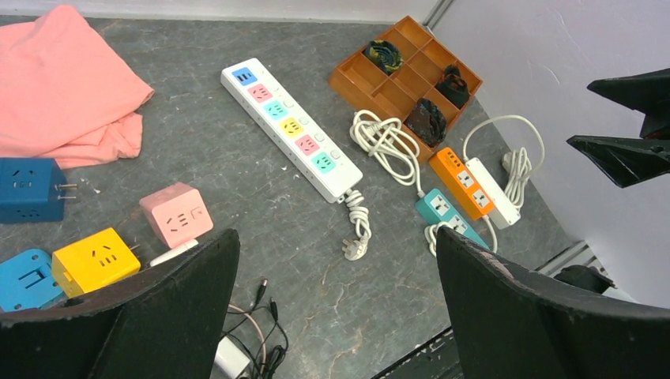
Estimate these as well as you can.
The TCP must translate sideways to align with the plug at [33, 181], by 34.0 centimetres left.
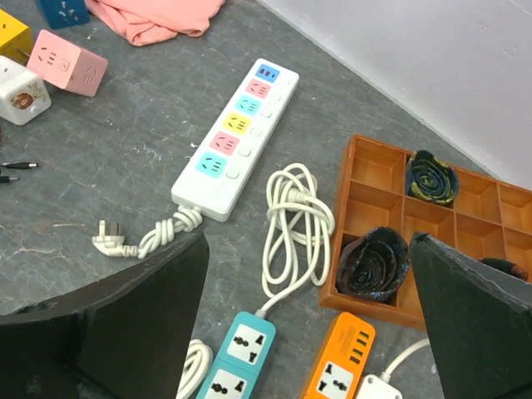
The TCP must translate sideways to align with the plug at [107, 243], by 23.2 centimetres left.
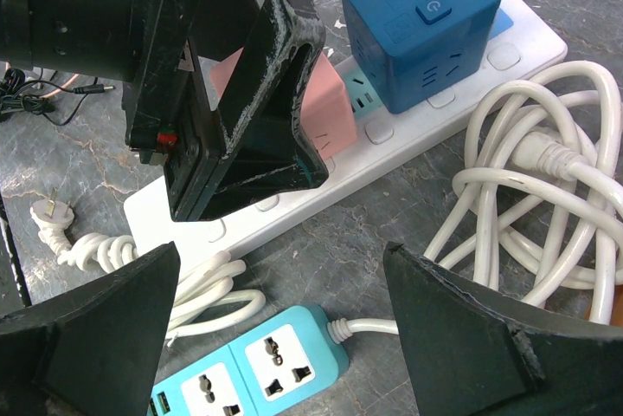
The TCP must translate sideways to align with the pink plug, by 2.5 centimetres right.
